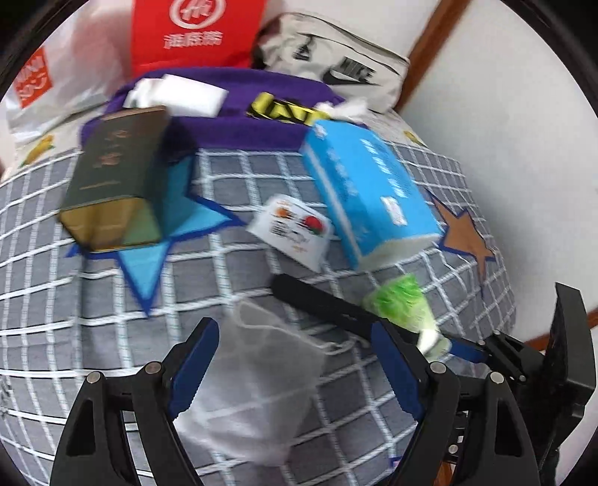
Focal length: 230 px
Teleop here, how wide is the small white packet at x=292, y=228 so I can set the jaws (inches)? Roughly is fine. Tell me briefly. 3 inches wide.
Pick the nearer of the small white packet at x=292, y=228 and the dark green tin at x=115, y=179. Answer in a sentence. Pretty sure it's the dark green tin.
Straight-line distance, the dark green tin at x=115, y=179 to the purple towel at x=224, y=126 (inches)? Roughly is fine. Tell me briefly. Estimated: 5 inches.
